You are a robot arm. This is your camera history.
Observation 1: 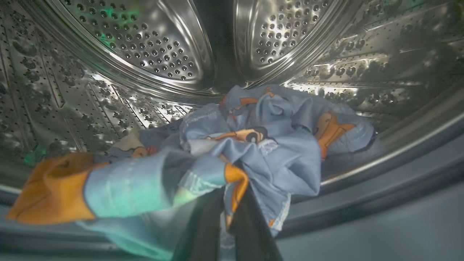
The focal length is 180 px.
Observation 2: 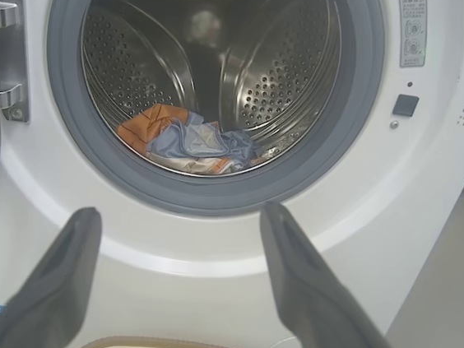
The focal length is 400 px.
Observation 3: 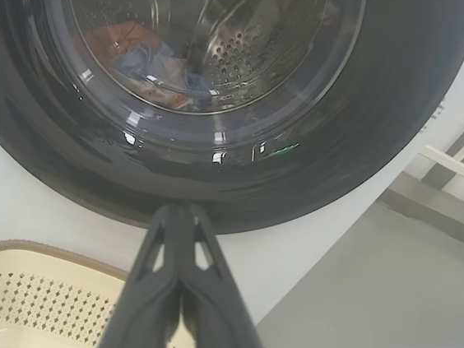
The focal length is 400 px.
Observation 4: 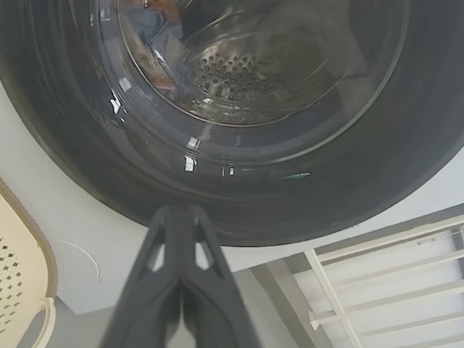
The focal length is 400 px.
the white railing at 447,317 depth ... 151.4 cm
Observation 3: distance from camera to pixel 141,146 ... 41.5 cm
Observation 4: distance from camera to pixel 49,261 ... 46.6 cm
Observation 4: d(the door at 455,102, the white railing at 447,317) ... 139.0 cm
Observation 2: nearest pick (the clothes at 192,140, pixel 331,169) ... Pixel 331,169
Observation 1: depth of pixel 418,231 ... 9.9 cm
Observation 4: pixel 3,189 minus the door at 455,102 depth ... 6.2 cm
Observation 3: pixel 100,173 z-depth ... 40.2 cm
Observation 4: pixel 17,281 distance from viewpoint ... 46.8 cm
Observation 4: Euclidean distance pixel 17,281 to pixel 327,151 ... 39.3 cm
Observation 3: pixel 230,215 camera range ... 43.6 cm
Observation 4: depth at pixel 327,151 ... 42.8 cm
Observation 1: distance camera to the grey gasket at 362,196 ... 13.4 cm
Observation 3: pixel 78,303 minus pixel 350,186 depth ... 6.9 cm
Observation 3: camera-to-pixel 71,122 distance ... 37.9 cm
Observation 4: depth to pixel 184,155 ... 45.7 cm
